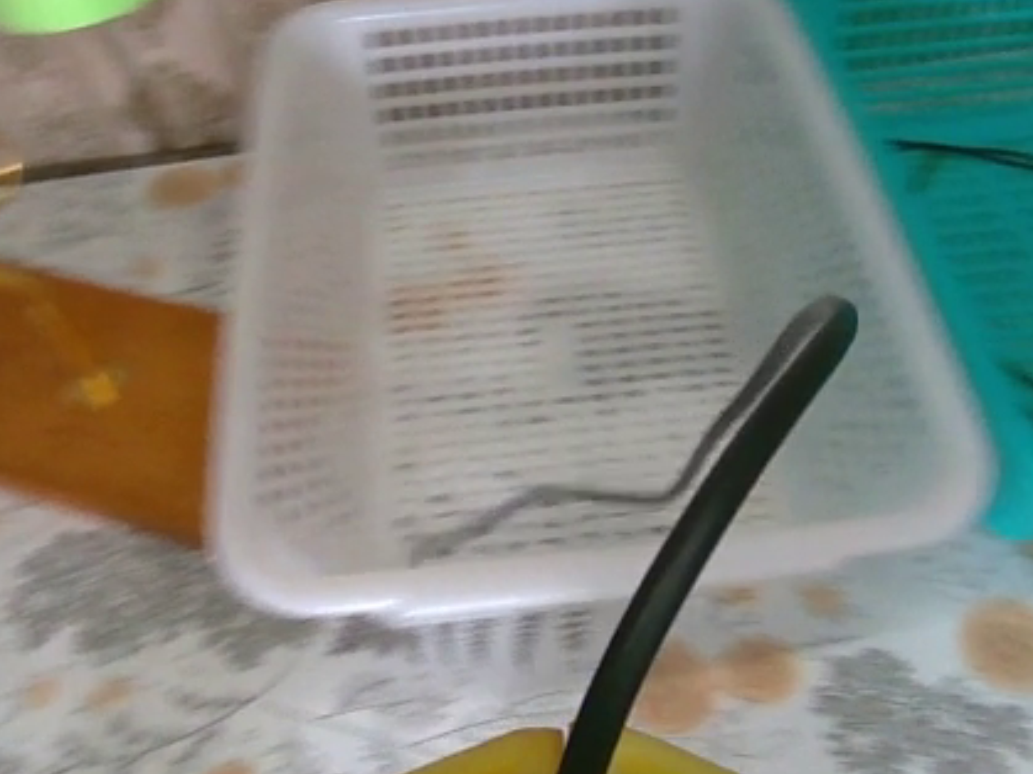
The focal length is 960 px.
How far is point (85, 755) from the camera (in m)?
0.378
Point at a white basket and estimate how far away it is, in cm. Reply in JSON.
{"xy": [592, 570], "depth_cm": 30.6}
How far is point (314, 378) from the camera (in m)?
0.419
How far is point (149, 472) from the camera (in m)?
0.437
